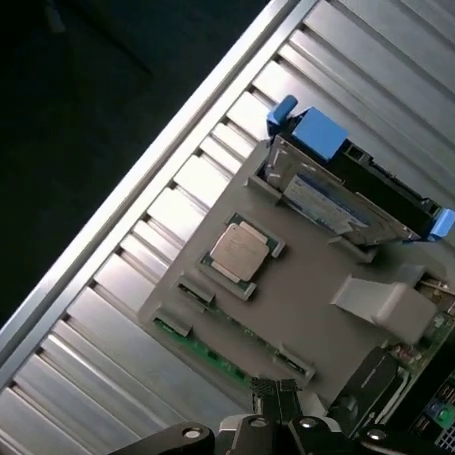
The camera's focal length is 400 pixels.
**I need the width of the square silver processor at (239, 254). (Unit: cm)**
4.4

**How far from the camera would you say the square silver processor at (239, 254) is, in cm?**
35.3

